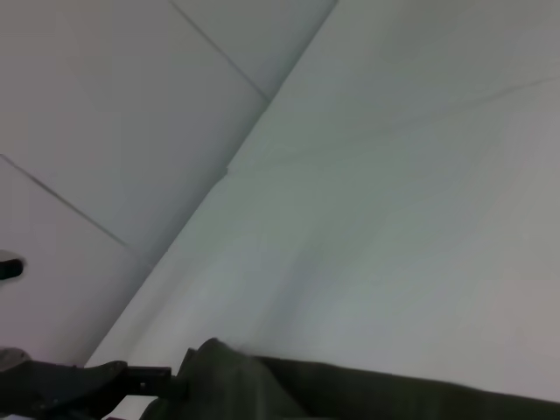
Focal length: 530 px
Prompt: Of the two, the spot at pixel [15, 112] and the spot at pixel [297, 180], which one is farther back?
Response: The spot at pixel [15, 112]

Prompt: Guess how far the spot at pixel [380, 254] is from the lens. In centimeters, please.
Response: Approx. 44.0cm

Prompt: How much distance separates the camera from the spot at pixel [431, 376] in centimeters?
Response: Approx. 32.1cm

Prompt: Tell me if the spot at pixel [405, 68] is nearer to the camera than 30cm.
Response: No

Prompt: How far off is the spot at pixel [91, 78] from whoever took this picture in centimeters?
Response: Approx. 84.6cm

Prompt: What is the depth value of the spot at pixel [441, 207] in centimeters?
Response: Approx. 42.3cm

